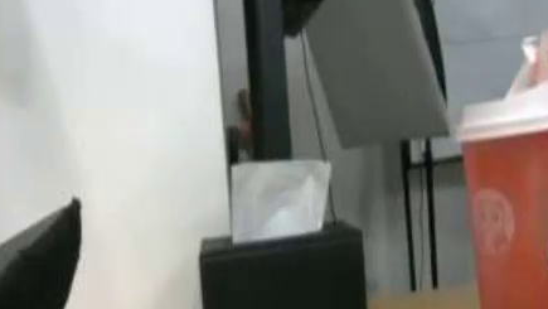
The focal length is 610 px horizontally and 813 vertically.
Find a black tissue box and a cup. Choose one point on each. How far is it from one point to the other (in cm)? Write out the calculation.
Black tissue box: pixel (295, 281), depth ≈ 72.5 cm
Cup: pixel (518, 140), depth ≈ 42.3 cm
Offset in the image plane ≈ 16.6 cm
Depth offset = 72.5 - 42.3 = 30.2 cm
Distance = √(offset in the image plane² + depth offset²) = √(16.6² + 30.2²) = 34.5 cm
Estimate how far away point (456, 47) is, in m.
2.65
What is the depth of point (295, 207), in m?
0.77
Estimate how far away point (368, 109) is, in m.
2.02
